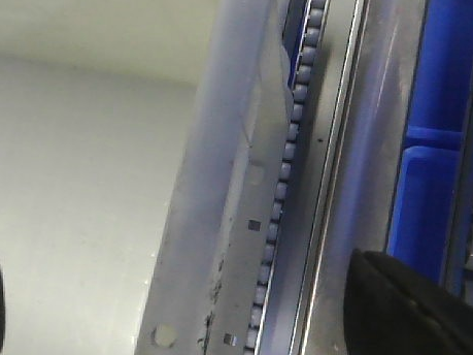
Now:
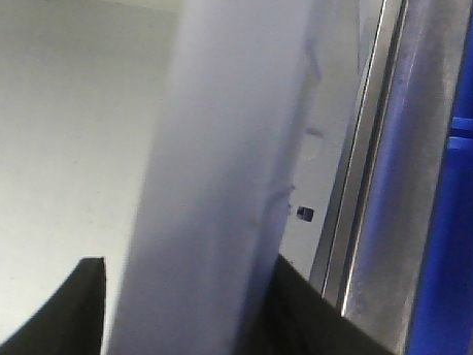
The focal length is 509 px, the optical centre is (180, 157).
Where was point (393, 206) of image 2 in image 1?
[357, 199]
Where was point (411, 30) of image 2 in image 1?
[370, 40]
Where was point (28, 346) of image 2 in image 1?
on the gripper
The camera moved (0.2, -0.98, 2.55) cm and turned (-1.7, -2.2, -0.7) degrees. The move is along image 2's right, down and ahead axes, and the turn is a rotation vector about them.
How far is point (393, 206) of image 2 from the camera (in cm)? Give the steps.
In image 1: (357, 199)
Lens distortion: small
Corrected for the turn = (357, 199) rotated by (1.7, 2.2, 0.7) degrees = (378, 187)
Shift in y = 187 - 206 = -19 px
Pixels from centre = 187 - 157 = 30 px
Depth = (focal length × move down - pixels from centre × move ahead) / shift = (509 × (-0.98) - 30 × 2.55) / (-19) = (-498.82 - 76.5) / (-19) = -575.32 / (-19) = 30.3 cm
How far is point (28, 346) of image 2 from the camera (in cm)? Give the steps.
In image 1: it moves with the camera, so can't triangulate
Depth by eye ≈ 7.3 cm
